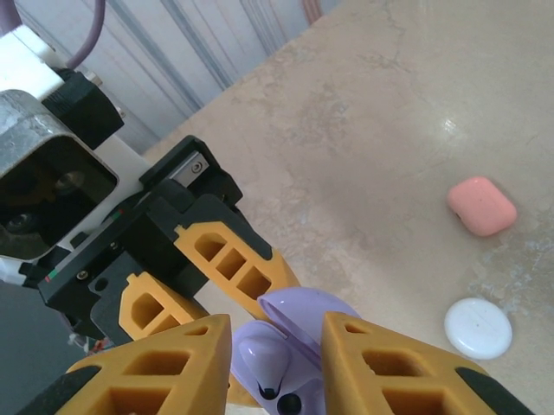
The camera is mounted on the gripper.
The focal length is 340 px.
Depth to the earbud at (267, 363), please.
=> Somewhere near 0.106 m.
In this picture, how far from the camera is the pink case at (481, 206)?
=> Estimated at 0.328 m.
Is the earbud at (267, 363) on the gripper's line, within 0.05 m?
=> yes
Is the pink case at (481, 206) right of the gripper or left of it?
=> Hmm, right.
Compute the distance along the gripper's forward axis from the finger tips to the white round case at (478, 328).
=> It's 0.139 m.
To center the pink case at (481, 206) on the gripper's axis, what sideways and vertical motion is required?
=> The sideways and vertical offset from the gripper's axis to the pink case at (481, 206) is 0.197 m to the right and 0.076 m down.
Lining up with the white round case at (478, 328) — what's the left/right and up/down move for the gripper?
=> Move 0.167 m to the right and 0.147 m down to align with the white round case at (478, 328).
